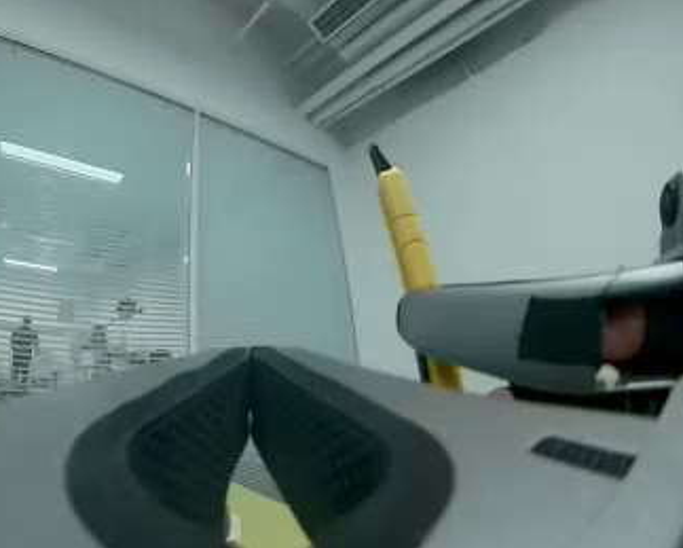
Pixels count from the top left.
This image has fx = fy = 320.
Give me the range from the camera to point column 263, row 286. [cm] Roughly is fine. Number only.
148

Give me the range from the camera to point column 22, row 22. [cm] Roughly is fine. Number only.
59

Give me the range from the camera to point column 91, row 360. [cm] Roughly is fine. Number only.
83

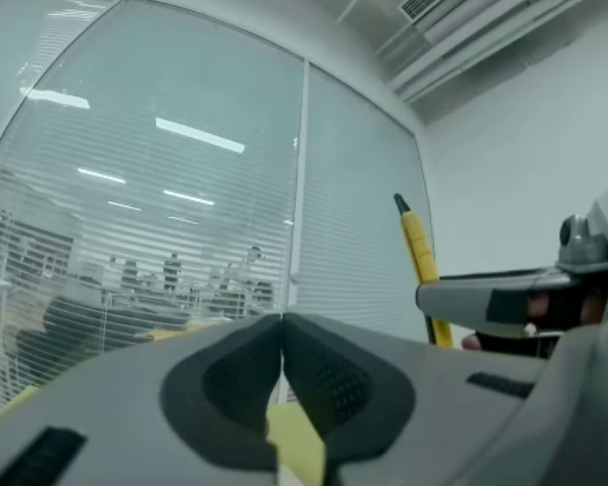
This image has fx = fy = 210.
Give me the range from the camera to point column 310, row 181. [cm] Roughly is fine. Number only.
80

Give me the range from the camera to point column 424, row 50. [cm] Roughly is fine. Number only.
132

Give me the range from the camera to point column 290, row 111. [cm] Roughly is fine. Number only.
81

